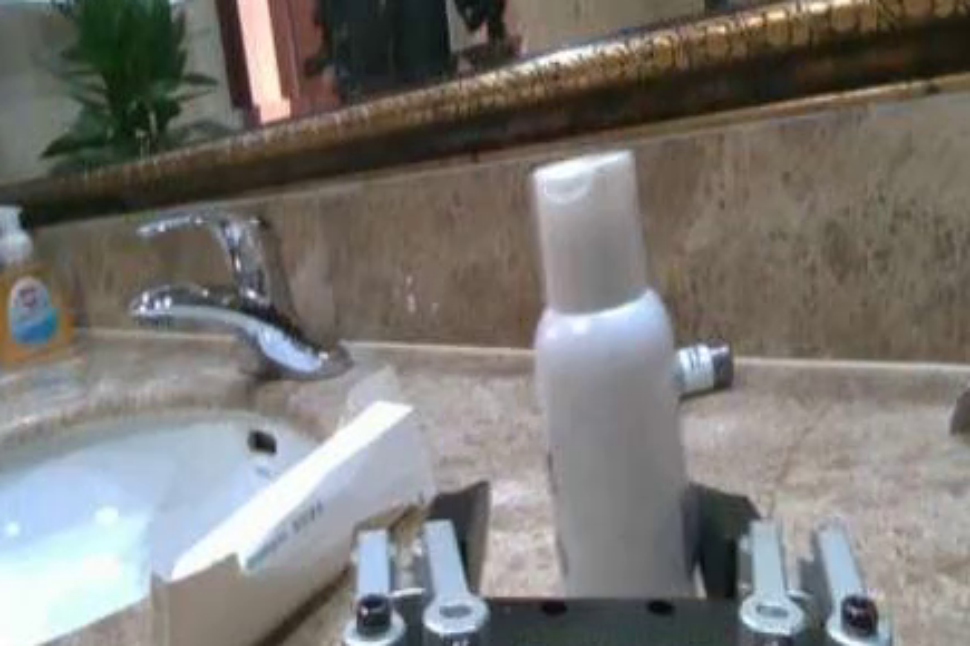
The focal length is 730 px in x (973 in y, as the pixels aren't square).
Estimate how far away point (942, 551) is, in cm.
28.4
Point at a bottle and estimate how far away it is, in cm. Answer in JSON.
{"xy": [605, 379], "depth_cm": 19.3}
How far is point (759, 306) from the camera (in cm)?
49.1
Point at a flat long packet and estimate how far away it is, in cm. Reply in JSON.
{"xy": [279, 546], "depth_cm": 31.1}
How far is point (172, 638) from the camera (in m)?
0.28
